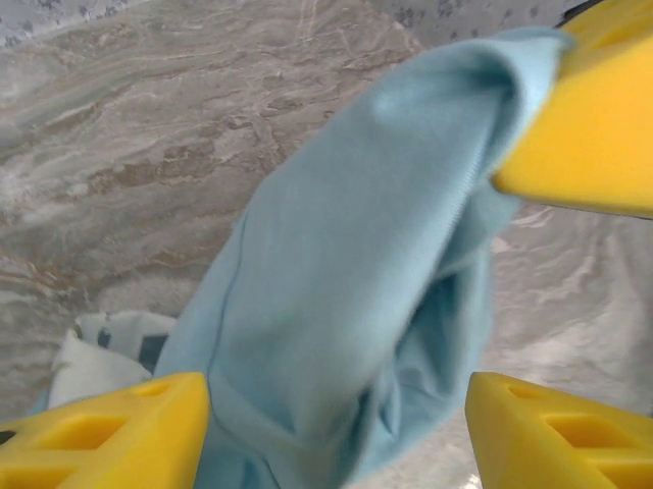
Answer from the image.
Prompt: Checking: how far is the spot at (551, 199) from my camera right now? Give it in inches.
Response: 2.8 inches

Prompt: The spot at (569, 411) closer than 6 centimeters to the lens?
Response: no

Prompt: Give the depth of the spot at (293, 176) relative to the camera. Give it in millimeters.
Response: 107 millimeters

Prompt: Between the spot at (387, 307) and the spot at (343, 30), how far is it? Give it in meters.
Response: 0.555 meters

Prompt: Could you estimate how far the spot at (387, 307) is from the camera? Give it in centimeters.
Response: 8.7 centimeters

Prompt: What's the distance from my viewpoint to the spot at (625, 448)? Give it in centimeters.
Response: 6.0 centimeters

